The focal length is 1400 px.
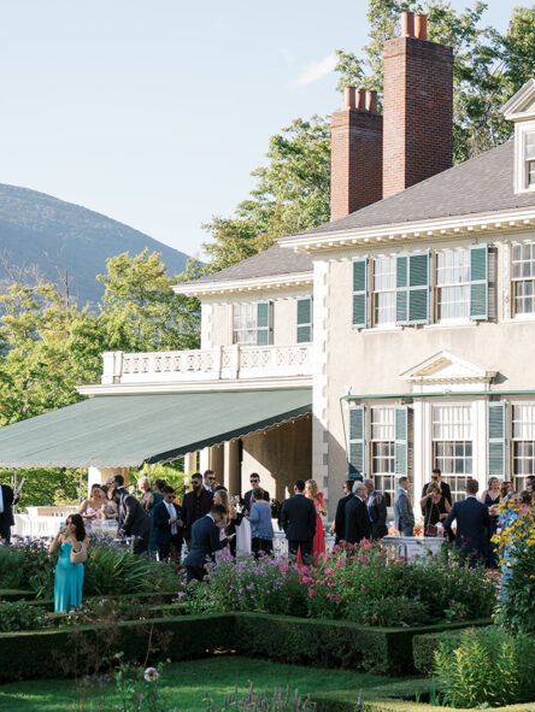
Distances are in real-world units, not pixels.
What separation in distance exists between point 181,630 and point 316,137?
1445 inches

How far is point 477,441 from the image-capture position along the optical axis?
86.7 ft

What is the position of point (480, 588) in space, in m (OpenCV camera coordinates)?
(2.22, 2.43, 14.52)

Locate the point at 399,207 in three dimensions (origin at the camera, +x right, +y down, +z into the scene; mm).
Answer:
(2704, -3039, 28527)

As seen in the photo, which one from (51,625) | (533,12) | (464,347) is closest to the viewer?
(51,625)

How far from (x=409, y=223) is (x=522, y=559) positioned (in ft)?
51.5

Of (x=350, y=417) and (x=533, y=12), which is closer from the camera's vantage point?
(x=350, y=417)

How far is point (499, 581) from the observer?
14002 millimetres

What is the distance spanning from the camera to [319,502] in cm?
1950

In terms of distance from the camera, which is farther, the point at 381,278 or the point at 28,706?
the point at 381,278

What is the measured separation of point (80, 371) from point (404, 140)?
916 inches

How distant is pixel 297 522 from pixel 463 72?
28.6 meters

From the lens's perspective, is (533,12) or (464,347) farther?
(533,12)

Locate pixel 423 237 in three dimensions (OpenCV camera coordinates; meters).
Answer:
(3.08, -2.33, 27.47)

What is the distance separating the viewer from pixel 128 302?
54.0 m

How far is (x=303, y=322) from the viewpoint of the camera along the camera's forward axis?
1352 inches

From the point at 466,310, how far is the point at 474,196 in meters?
2.22

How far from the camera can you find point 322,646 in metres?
13.9

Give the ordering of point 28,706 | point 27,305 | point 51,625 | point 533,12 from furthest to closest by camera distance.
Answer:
1. point 27,305
2. point 533,12
3. point 51,625
4. point 28,706

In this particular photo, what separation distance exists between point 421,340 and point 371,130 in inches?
278

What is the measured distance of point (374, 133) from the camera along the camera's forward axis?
32631 millimetres

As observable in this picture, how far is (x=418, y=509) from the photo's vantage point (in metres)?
28.5

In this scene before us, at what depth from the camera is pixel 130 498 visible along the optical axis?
20.1 meters
